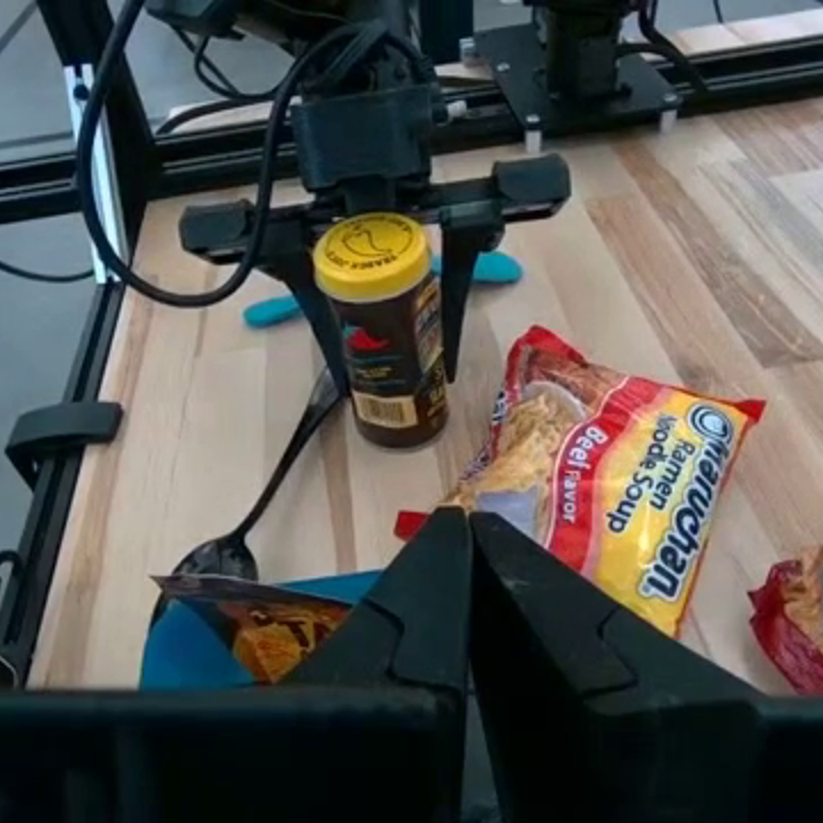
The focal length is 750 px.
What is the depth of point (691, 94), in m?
0.584
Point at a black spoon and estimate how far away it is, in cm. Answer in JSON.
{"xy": [225, 556], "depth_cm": 31.5}
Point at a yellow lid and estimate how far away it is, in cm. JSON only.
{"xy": [371, 252], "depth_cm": 30.7}
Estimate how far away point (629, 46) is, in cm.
60.9
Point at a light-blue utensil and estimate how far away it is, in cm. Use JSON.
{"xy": [499, 270], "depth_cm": 46.3}
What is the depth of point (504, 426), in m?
0.335
